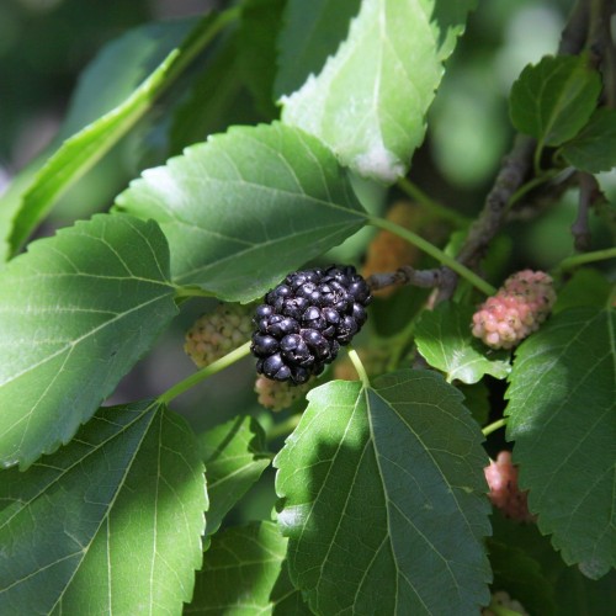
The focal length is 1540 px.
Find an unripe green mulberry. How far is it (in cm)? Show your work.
Pixel: (218, 333)
Endpoints: (189, 355), (250, 311)
Apparent span = √((250 − 189)² + (355 − 311)²) = 75 px
True span ≈ 1.4 cm
Depth = focal length × true span / apparent span = 1540 × 1.4 / 75 = 28.7 cm
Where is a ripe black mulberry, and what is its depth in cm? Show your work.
Pixel: (308, 322)
Endpoints: (258, 371), (356, 272)
Apparent span = √((356 − 258)² + (371 − 272)²) = 139 px
True span ≈ 2.5 cm
Depth = focal length × true span / apparent span = 1540 × 2.5 / 139 = 27.7 cm
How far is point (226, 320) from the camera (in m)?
0.293
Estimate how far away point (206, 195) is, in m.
0.305
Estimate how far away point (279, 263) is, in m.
0.290
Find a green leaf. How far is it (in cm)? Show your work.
Pixel: (248, 207)
Endpoints: (122, 210), (351, 192)
Apparent span = √((351 − 122)² + (210 − 192)²) = 230 px
True span ≈ 4.6 cm
Depth = focal length × true span / apparent span = 1540 × 4.6 / 230 = 30.8 cm
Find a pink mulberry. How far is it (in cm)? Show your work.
Pixel: (514, 309)
Endpoints: (482, 339), (550, 277)
Apparent span = √((550 − 482)² + (339 − 277)²) = 92 px
True span ≈ 1.7 cm
Depth = focal length × true span / apparent span = 1540 × 1.7 / 92 = 28.5 cm
